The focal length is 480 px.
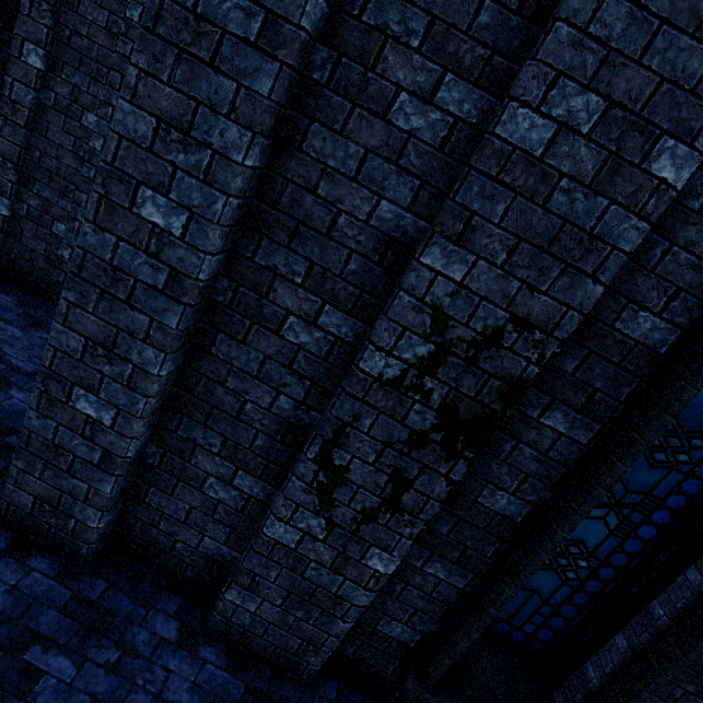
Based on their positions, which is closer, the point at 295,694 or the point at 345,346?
the point at 345,346

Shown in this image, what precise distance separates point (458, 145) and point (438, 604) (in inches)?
133

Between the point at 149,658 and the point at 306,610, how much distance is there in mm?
1189

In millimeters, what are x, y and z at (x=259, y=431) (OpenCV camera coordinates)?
(-690, 594, 3569)

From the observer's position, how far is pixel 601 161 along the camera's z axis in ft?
8.13

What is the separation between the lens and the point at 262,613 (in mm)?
3748

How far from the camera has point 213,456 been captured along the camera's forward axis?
3694 mm

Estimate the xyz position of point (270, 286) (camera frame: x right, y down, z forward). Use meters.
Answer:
(-0.55, -0.43, 3.21)

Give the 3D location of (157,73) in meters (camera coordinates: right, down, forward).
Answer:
(-1.06, -1.52, 2.60)

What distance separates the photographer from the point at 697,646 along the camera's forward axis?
3340 millimetres

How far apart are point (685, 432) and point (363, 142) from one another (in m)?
3.11

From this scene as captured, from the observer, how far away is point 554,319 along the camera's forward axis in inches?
108

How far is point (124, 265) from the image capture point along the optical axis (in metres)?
2.98

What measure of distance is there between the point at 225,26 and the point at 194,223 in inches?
40.6

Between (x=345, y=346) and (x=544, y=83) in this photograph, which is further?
(x=345, y=346)

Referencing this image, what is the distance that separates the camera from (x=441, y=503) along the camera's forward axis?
128 inches

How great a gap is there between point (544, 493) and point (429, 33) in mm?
2983

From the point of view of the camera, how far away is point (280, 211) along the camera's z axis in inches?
120

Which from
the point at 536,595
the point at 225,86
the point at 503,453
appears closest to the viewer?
the point at 225,86

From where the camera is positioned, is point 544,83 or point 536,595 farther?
point 536,595

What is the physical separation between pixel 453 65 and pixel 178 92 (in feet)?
5.00

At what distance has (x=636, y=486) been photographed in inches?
150

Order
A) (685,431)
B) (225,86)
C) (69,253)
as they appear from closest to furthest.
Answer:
(225,86) → (685,431) → (69,253)
